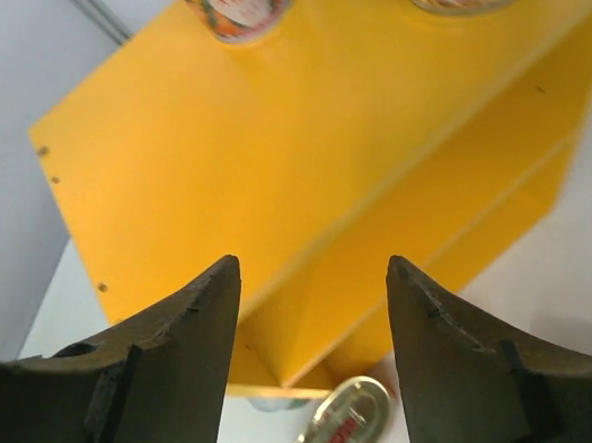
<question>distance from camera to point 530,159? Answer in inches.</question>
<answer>13.7</answer>
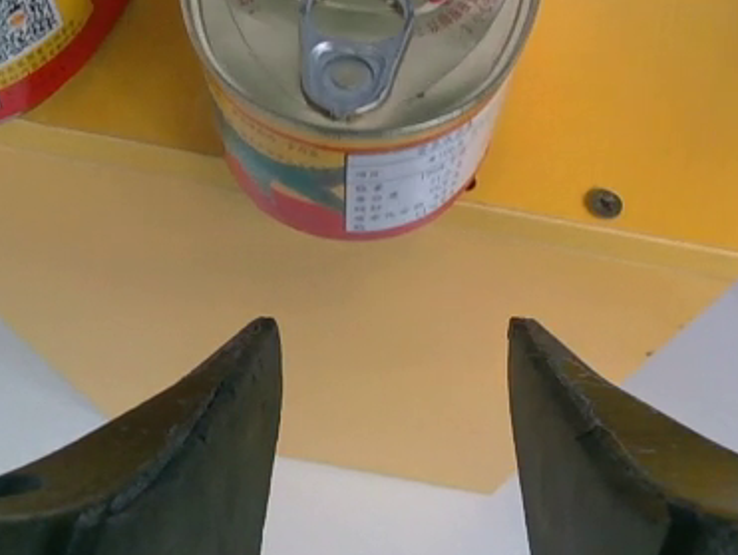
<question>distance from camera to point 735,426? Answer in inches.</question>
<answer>20.1</answer>
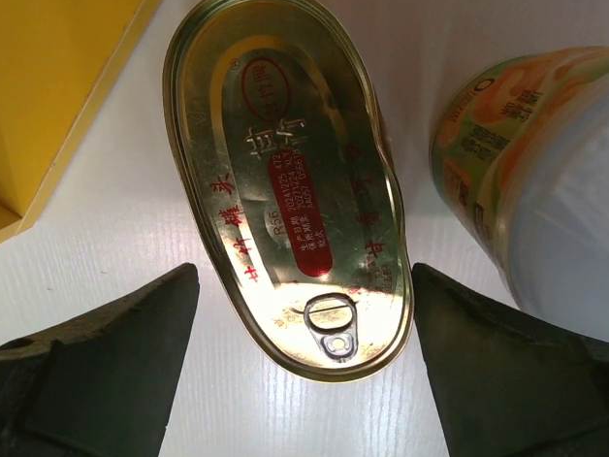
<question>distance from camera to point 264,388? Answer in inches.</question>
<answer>8.8</answer>
